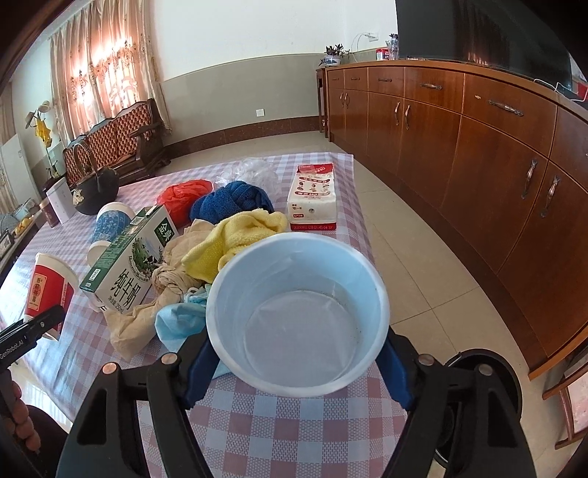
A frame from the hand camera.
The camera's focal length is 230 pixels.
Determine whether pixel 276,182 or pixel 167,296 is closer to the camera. Pixel 167,296
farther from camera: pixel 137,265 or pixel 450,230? Pixel 450,230
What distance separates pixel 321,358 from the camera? 11.9 cm
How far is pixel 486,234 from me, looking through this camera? 59.8 cm
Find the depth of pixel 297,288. 14.6 cm
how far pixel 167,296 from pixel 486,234 90.8 cm
